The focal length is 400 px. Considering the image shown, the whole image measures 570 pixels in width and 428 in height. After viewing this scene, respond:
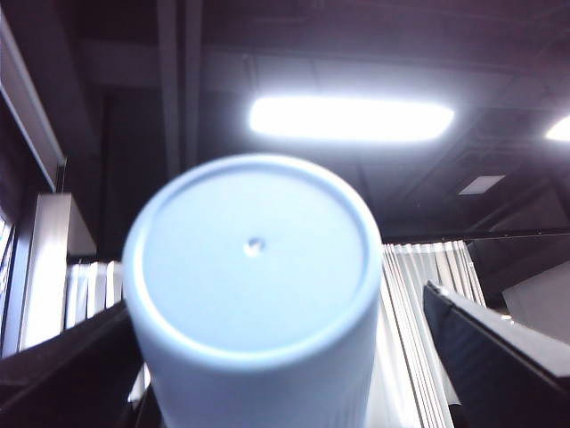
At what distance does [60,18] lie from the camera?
6.906 feet

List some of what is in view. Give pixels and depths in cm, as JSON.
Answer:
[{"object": "pale blue cup", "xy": [255, 259], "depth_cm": 8.8}]

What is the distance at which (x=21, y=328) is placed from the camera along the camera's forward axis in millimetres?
2453

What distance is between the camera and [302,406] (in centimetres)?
8.2

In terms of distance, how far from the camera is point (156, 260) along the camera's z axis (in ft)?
0.287

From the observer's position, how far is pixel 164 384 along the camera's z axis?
0.086 m

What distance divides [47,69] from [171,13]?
0.810 m

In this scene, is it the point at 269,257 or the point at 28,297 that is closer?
the point at 269,257

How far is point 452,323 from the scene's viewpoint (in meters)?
0.113

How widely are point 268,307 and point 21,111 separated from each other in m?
2.847

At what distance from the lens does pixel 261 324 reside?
0.079 meters

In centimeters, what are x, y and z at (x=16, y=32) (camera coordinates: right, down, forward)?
(-144.0, -95.4, 211.0)

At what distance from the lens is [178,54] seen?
2422 millimetres

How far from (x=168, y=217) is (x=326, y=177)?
3.9 cm

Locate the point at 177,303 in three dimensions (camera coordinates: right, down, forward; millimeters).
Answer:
(-23, 18, 82)

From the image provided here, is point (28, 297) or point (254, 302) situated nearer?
point (254, 302)

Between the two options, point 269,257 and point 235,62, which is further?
point 235,62
